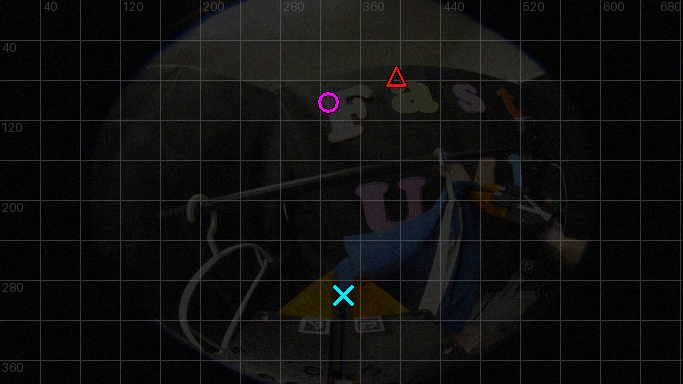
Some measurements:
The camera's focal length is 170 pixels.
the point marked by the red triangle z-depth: 62.9 cm
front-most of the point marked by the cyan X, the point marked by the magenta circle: The point marked by the cyan X
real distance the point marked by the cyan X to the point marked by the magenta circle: 84.2 cm
